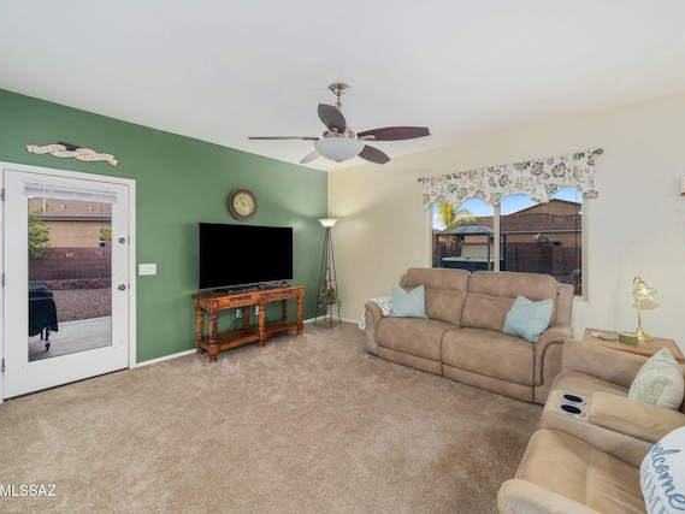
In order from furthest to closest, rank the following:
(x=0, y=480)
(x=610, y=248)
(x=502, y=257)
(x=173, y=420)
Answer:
(x=502, y=257)
(x=610, y=248)
(x=173, y=420)
(x=0, y=480)

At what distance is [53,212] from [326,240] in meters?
3.62

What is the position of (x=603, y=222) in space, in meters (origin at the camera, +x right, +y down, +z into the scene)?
(2.64, -0.35, 3.33)

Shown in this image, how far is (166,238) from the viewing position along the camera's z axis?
12.3 ft

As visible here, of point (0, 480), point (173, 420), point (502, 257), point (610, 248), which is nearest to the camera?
point (0, 480)

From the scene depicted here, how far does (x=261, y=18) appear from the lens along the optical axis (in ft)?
6.32

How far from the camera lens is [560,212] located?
372cm

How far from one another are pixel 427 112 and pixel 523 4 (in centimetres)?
146

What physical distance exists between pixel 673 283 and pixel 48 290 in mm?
5731

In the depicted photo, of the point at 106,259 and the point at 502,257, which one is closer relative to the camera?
the point at 106,259

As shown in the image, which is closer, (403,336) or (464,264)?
(403,336)

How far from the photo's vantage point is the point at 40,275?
2.89m

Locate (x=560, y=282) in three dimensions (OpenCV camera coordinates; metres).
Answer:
(2.46, 0.29, 3.71)

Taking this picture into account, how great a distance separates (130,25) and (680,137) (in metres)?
4.45

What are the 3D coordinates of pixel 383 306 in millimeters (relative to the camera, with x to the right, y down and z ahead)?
(492, 599, 3919)

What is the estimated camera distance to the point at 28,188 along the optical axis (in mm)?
2828

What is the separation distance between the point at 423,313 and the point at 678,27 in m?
2.94

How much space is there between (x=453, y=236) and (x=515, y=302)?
4.95 feet

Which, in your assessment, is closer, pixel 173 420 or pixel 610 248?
pixel 173 420

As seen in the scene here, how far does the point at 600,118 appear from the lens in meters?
3.32

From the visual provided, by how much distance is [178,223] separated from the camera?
152 inches

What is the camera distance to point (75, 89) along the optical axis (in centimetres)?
274

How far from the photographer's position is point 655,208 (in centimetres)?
306
